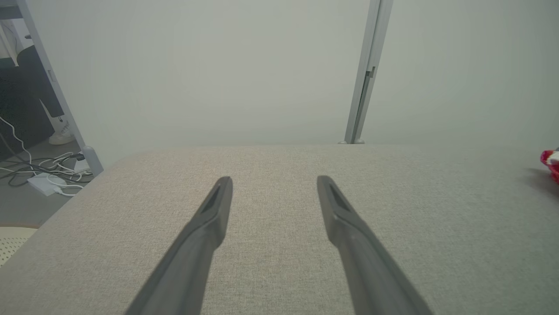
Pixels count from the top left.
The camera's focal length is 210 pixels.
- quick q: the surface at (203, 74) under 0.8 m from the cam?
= yes
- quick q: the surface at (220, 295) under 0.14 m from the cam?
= no
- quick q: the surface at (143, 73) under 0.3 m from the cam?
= no
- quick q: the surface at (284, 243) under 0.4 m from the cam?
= yes
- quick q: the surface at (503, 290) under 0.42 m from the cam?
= yes
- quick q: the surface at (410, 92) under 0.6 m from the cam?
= no
